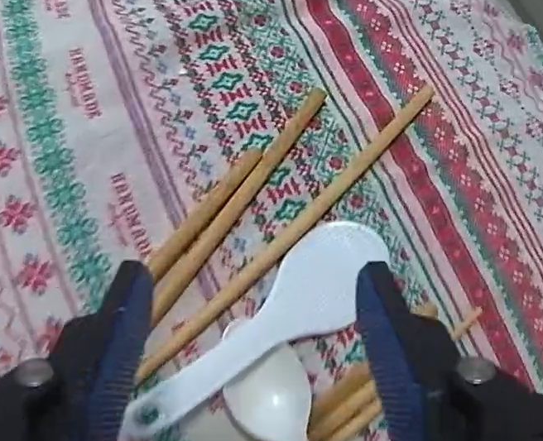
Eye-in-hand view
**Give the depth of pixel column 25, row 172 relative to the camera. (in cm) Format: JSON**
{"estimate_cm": 21.6}

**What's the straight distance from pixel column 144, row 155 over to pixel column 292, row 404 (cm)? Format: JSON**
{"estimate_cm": 12.5}

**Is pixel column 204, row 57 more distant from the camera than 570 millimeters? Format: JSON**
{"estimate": false}

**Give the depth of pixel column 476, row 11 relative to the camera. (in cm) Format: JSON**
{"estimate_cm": 32.6}

